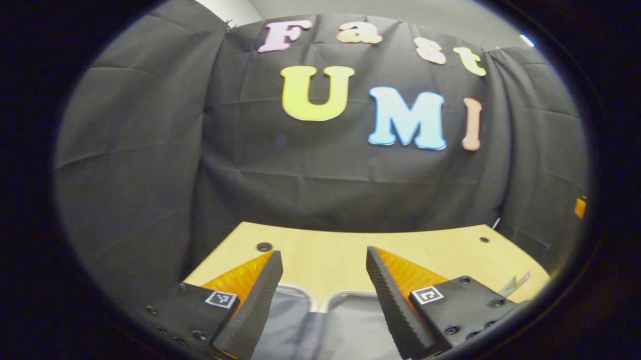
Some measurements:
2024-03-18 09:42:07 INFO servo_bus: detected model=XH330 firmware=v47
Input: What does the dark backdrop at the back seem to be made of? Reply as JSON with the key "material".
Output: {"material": "fabric"}
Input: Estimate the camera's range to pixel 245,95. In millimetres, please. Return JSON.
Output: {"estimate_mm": 908}
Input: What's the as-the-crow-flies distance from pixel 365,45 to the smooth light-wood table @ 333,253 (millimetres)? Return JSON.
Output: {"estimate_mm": 1312}
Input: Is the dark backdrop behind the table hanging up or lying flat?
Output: The dark backdrop is hanging up.
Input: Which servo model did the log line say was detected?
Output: The detected servo model was XH330.
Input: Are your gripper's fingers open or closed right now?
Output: My gripper is open, with a clear gap between the two fingers.
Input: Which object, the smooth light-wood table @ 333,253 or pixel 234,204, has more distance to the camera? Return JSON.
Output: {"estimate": "pixel 234,204"}
